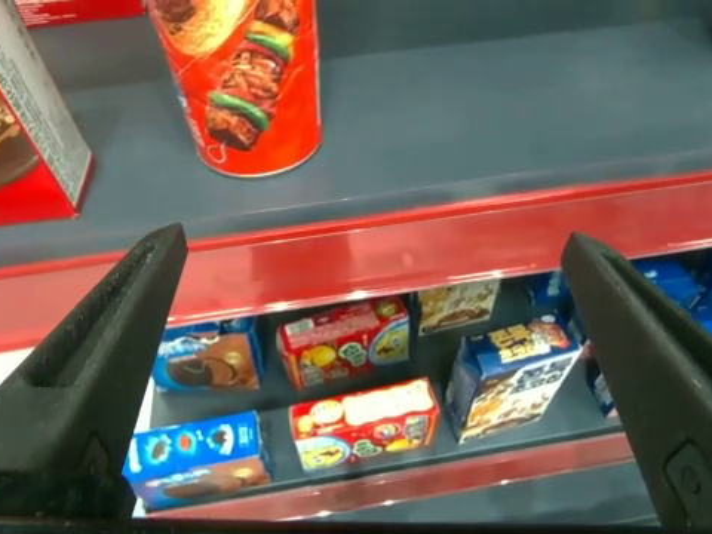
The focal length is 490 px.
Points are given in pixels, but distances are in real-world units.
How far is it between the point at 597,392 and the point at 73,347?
0.60 meters

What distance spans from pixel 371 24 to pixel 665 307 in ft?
0.98

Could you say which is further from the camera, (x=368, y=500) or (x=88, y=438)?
(x=368, y=500)

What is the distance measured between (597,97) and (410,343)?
392mm

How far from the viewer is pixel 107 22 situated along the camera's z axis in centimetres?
33.7

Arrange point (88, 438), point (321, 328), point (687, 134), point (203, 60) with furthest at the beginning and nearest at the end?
point (321, 328), point (687, 134), point (203, 60), point (88, 438)

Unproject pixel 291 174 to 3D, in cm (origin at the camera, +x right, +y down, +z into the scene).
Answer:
(-3.2, -4.6, 24.0)

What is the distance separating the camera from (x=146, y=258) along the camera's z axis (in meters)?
0.11

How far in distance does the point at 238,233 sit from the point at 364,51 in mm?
168

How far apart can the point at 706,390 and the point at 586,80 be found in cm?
25.7

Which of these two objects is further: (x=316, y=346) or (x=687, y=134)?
(x=316, y=346)

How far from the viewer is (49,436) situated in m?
0.07

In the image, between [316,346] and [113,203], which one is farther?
[316,346]

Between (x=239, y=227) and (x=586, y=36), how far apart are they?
0.26m

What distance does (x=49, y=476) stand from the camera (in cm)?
6.6

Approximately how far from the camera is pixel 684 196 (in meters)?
0.23

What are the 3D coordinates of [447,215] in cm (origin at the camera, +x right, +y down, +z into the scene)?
(4.0, -2.3, 22.0)

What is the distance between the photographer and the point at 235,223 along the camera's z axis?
0.734 ft

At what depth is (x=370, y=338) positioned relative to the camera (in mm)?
558

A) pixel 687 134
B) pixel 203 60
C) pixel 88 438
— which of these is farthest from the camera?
pixel 687 134

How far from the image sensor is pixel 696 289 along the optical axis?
0.55 meters

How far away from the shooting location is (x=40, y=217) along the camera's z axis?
219 millimetres

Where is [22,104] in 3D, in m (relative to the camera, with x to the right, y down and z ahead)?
(-0.135, -0.066, 0.189)
